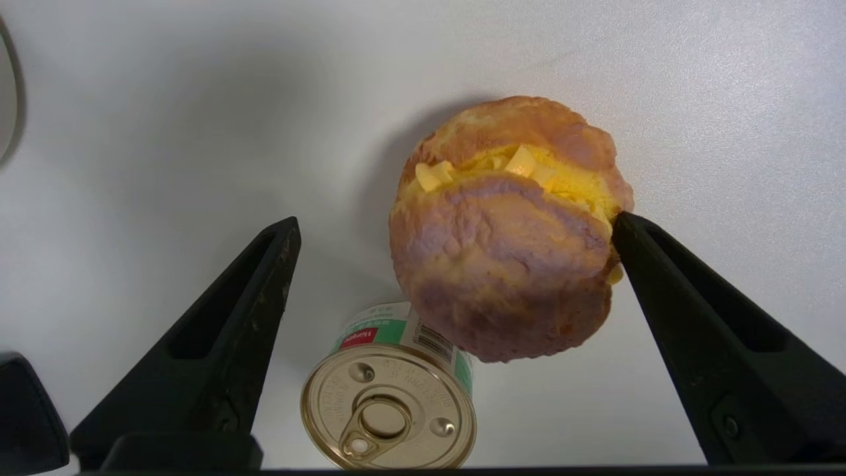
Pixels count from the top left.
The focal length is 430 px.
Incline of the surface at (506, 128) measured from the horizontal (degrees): 42 deg
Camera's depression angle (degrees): 67 deg
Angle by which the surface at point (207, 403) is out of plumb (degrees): 7 deg
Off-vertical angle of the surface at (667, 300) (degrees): 8 deg
